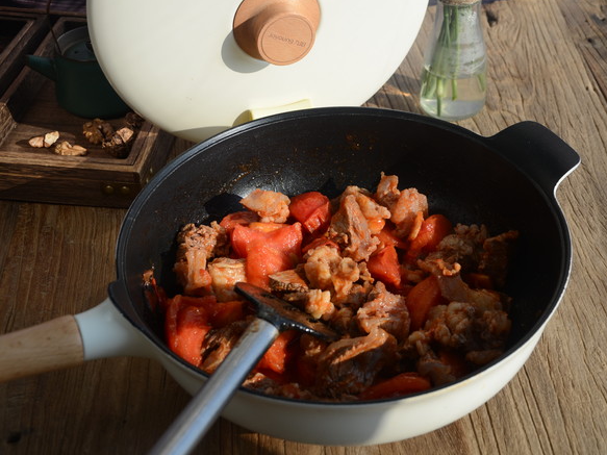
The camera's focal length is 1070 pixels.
Which lies at the greater depth: the browned meat piece near column 468, row 327 or the green kettle?
A: the green kettle B: the browned meat piece
A
Depth check: which is nearer the camera, the tomato piece near column 397, row 386 or pixel column 298, row 194?
A: the tomato piece near column 397, row 386 B: pixel column 298, row 194
A
what's the real distance the browned meat piece near column 468, row 327 to the pot handle near column 536, row 153
A: 12.8 centimetres B: 6.9 centimetres C: 3.7 centimetres D: 23.9 centimetres
A
the pot handle near column 536, row 153 further than 160 centimetres from cam
A: No B: Yes
A
